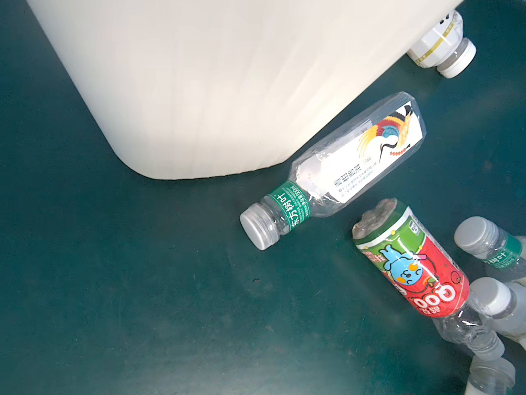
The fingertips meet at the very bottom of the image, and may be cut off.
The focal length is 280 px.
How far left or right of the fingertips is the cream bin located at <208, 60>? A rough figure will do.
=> left 2 cm
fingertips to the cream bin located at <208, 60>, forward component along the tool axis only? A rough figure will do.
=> about 7 cm
